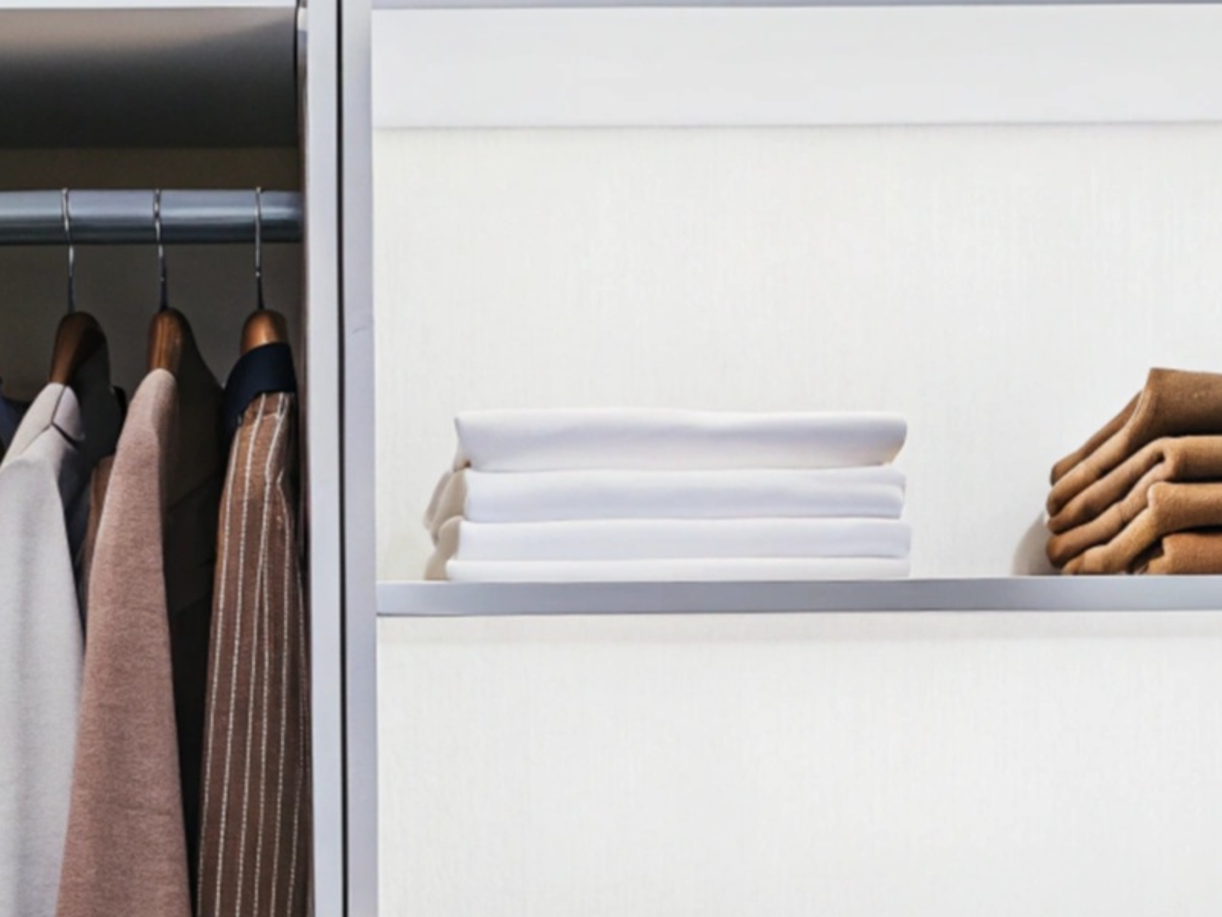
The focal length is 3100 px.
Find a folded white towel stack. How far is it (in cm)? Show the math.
Position in the image: (671, 497)
Edges: (436, 503), (905, 492)
Span in the image = sqrt((905 - 436)^2 + (503 - 492)^2) = 469 px
Real span ≈ 30.3 cm
Depth = focal length * real span / span in the image = 3100 * 30.3 / 469 = 200.3 cm
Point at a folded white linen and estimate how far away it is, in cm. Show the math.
Position in the image: (671, 492)
Edges: (436, 497), (905, 492)
Span in the image = sqrt((905 - 436)^2 + (497 - 492)^2) = 469 px
Real span ≈ 30.3 cm
Depth = focal length * real span / span in the image = 3100 * 30.3 / 469 = 200.3 cm
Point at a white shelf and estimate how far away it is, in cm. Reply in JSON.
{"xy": [1108, 595], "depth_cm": 193.5}
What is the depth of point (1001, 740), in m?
2.351
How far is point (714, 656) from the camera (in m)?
2.355
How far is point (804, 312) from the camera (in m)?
2.363
